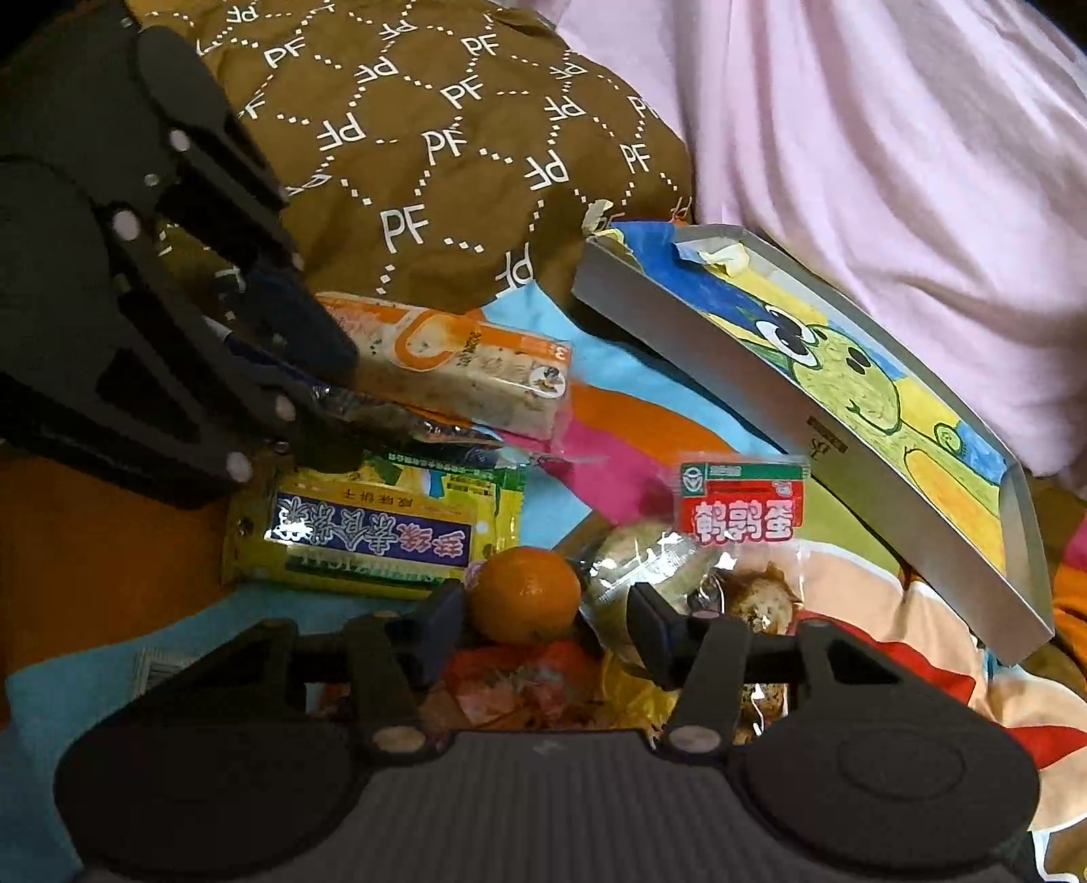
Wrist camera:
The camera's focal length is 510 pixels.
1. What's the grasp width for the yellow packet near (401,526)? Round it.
about 2 inches
